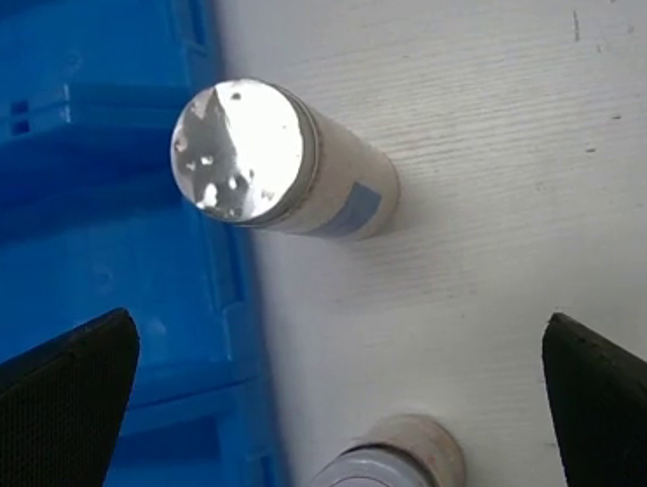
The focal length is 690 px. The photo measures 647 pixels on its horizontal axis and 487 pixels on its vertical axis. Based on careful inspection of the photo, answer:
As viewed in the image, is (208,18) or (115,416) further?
(208,18)

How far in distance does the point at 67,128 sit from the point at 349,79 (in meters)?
0.161

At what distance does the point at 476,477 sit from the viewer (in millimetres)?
374

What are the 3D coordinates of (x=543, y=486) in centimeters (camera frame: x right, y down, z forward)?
(11.9, 13.2, 36.2)

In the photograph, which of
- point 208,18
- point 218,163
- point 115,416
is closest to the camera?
point 115,416

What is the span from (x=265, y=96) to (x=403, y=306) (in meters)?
0.175

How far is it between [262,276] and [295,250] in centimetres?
2.7

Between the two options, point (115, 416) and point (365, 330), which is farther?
point (365, 330)

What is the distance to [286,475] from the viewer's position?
41.3 centimetres

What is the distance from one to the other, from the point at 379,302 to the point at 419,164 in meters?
0.083

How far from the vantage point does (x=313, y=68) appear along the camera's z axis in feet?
1.373

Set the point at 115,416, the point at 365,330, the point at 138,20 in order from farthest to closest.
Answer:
the point at 138,20 → the point at 365,330 → the point at 115,416

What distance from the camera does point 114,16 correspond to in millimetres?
467

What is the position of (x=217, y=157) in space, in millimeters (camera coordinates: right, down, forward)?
(-41, -33, 267)

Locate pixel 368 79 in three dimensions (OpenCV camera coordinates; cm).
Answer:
(2.7, -9.7, 40.6)

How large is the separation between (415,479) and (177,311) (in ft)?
0.679

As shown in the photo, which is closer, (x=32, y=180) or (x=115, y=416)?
(x=115, y=416)

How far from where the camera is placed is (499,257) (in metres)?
0.375

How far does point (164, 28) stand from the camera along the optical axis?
39.4 centimetres

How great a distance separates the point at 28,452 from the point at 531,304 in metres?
0.307

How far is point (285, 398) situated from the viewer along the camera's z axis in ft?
1.364

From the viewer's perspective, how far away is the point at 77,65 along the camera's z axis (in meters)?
0.476

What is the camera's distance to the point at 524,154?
0.373 m
